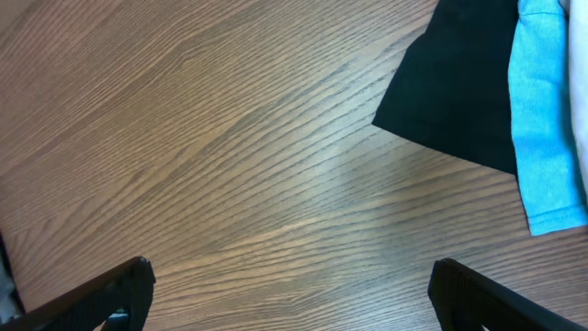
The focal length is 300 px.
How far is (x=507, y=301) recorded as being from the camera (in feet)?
0.21

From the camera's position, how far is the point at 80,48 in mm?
363

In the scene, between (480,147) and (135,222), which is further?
(135,222)

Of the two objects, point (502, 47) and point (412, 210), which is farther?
point (412, 210)

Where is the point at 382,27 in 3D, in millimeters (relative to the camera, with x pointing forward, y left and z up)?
(255, -79, 118)

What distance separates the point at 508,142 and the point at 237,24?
0.26 meters

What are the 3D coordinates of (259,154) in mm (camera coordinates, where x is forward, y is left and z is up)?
(305, 32, 10)

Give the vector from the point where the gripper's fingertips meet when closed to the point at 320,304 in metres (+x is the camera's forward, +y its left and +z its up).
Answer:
(0.209, -0.030, -0.109)

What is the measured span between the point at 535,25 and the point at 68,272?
0.58 metres

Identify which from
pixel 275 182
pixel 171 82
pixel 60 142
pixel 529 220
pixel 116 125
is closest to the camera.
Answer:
pixel 529 220

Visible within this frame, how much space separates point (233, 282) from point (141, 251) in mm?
130

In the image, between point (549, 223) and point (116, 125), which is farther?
point (116, 125)

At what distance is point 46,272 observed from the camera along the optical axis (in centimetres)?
43.3

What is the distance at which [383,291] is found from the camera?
0.923ft

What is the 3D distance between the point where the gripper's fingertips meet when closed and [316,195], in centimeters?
19.9

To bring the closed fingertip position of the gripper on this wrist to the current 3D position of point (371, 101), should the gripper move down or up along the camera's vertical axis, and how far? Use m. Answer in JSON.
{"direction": "up", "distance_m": 0.091}

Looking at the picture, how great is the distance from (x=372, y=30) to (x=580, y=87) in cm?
14.9

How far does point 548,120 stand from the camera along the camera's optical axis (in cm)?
21.6

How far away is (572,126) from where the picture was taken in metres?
0.20

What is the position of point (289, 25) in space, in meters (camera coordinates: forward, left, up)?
(0.280, 0.001, 0.131)

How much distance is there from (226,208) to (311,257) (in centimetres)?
10.5

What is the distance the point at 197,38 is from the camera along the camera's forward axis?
0.31m

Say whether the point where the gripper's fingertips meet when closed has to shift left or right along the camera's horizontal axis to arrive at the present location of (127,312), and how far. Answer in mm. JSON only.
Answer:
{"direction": "left", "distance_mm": 45}

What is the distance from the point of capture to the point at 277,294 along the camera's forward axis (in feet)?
1.04

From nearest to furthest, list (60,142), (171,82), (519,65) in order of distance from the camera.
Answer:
1. (519,65)
2. (171,82)
3. (60,142)

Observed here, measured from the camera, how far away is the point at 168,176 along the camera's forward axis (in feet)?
1.13

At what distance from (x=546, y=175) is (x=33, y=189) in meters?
0.59
